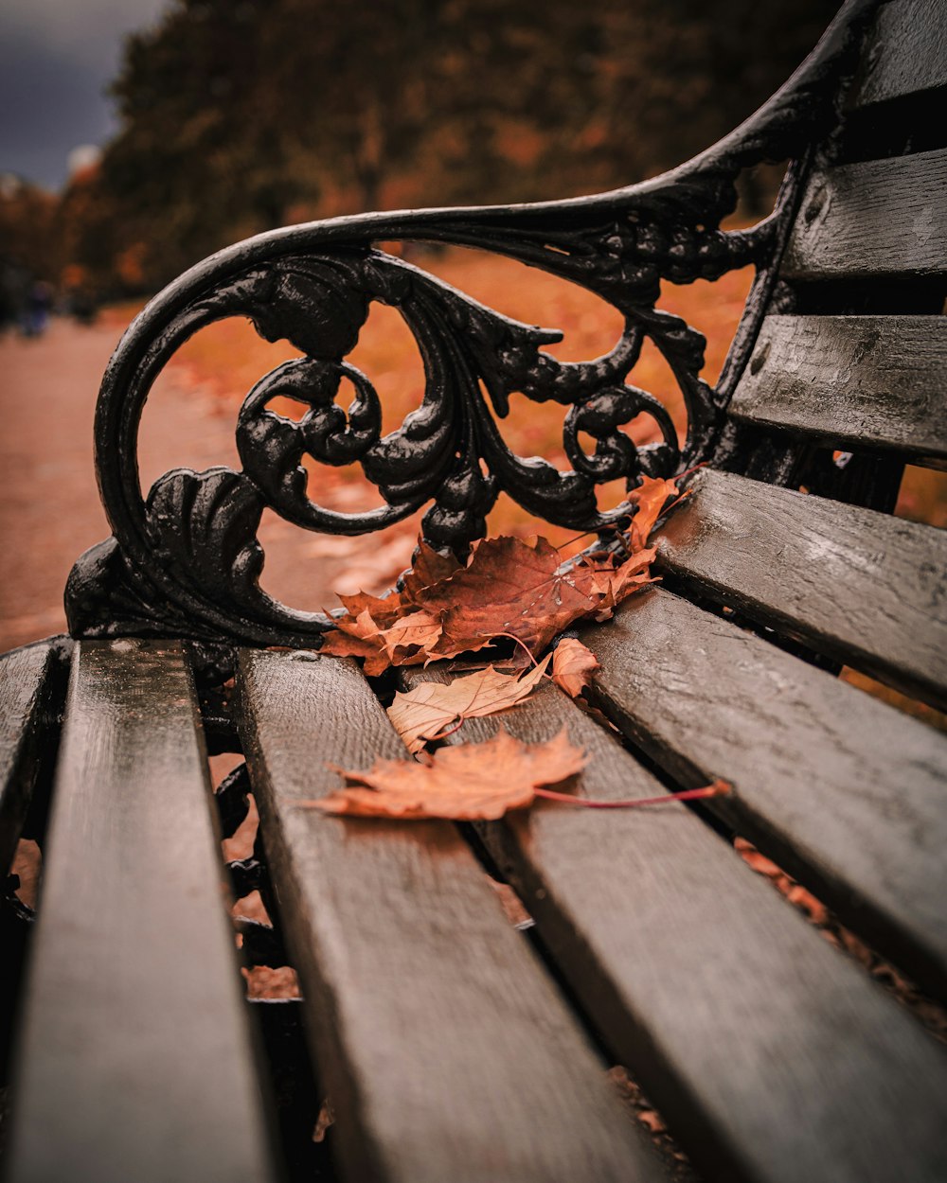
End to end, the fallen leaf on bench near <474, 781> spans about 212 mm.
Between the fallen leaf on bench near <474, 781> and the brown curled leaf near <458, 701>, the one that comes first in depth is the fallen leaf on bench.
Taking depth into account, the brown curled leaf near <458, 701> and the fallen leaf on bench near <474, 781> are 103 mm apart.
